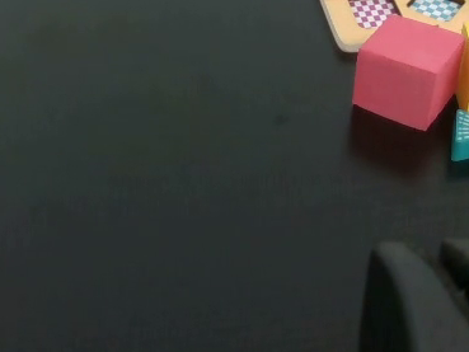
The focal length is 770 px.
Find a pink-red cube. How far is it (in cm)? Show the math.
Location: (406, 78)
Edges: (359, 55), (455, 87)
Size in the image = √((455 - 359)² + (87 - 55)²) = 101 px
Real size ≈ 5.0 cm
Distance = focal length × real size / size in the image = 770 × 5.0 / 101 = 38.1 cm
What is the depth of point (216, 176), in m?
0.365
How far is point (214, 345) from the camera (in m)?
0.296
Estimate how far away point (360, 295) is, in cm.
30.9
